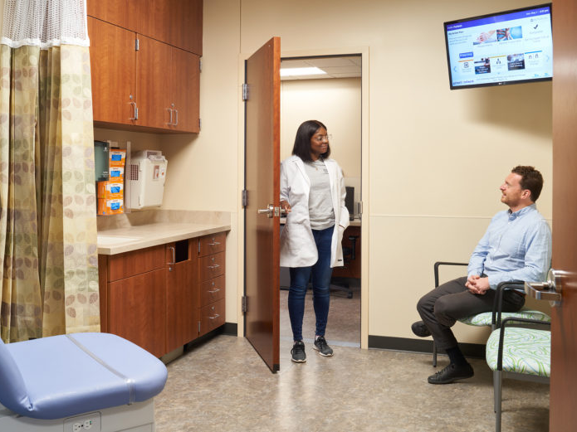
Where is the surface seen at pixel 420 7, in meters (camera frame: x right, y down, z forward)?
(0.88, -1.39, 3.84)

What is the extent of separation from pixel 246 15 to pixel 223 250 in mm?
1752

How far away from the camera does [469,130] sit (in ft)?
12.4

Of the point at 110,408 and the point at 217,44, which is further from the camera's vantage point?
the point at 217,44

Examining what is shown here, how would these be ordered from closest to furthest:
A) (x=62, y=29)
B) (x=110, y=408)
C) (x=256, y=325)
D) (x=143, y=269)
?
(x=110, y=408)
(x=62, y=29)
(x=143, y=269)
(x=256, y=325)

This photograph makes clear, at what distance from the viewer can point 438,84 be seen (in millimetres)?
3826

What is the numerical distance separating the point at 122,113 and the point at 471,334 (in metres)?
2.66

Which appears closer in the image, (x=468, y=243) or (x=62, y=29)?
(x=62, y=29)

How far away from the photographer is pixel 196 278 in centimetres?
395

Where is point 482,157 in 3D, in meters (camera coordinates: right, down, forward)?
(1.27, -0.39, 3.76)

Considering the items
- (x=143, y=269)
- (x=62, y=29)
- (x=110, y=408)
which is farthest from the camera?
(x=143, y=269)

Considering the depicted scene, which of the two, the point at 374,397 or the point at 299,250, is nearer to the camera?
the point at 374,397

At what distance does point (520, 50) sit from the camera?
333cm

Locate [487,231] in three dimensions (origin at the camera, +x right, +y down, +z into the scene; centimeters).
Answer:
(119, 9, 343)

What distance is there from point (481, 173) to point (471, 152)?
0.50 ft

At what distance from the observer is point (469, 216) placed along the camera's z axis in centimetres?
380

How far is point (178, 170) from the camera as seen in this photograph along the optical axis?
4464 millimetres

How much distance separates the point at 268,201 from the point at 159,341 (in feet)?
3.54

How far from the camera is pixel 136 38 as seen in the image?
357 centimetres

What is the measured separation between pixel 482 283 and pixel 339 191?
1.17 m

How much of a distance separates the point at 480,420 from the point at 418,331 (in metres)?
0.91

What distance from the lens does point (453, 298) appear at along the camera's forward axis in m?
3.25

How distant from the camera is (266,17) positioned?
420 cm
